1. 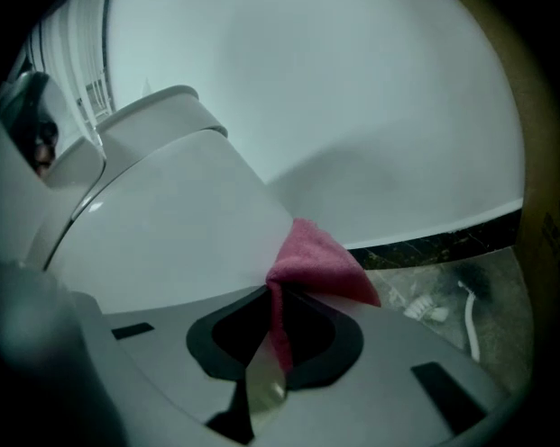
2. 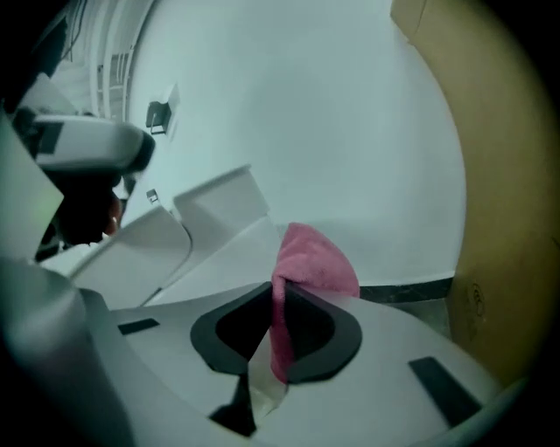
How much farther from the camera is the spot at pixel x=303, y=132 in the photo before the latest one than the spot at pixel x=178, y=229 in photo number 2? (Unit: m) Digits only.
0.102
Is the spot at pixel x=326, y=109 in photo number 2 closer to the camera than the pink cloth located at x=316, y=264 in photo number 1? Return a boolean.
False
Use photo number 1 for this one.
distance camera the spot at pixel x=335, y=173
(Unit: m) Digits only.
0.225
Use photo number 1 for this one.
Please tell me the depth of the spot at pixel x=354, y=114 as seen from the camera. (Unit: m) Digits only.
0.146
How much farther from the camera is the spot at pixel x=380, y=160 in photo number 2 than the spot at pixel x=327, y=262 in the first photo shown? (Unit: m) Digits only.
0.083
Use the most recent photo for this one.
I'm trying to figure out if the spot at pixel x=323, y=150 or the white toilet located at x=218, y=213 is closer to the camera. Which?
white toilet located at x=218, y=213
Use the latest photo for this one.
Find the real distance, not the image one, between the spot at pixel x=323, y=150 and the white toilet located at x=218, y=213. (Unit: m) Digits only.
0.221
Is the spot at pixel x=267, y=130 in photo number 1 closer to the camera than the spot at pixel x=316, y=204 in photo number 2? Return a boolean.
True
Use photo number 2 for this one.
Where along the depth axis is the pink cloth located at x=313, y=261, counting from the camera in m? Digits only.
0.105
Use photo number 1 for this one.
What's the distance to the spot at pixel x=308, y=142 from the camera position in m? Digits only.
0.212
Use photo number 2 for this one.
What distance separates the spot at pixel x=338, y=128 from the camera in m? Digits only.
0.199
